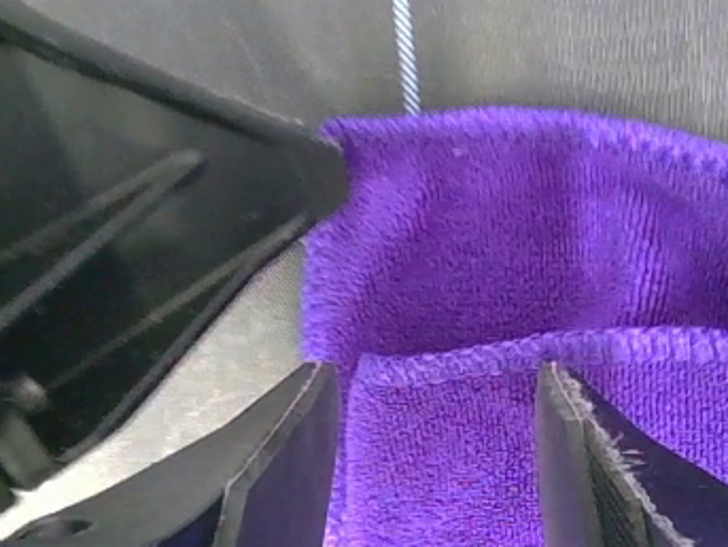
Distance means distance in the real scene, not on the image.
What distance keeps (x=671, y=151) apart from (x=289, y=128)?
0.215ft

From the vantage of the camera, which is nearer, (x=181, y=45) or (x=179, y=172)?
(x=179, y=172)

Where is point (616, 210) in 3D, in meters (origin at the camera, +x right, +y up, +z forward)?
(0.046, 0.011, 0.148)

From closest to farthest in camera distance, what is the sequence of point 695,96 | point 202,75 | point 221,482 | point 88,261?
point 221,482
point 88,261
point 695,96
point 202,75

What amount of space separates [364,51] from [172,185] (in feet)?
0.178

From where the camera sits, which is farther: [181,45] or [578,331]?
[181,45]

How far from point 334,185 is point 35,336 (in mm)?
61

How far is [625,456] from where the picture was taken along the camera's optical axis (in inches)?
3.83

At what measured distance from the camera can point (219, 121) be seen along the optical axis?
13.6 cm

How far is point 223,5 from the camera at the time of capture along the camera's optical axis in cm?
17.3

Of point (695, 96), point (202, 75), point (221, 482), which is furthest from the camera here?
point (202, 75)

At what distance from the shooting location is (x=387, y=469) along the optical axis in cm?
16.2

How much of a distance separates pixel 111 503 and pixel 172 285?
53mm

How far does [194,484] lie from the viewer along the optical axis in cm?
9.1

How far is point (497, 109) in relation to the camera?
159 mm

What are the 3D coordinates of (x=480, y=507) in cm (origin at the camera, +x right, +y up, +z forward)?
(2.3, -4.5, 15.8)

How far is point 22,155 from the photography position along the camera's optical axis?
4.49 inches

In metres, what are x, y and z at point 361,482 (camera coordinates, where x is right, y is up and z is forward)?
(0.000, -0.042, 0.165)

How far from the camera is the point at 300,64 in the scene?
0.170m

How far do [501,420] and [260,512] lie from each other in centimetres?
6.7

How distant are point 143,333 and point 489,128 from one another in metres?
0.070

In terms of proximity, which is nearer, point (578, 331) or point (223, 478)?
point (223, 478)

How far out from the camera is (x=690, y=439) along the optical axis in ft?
0.440
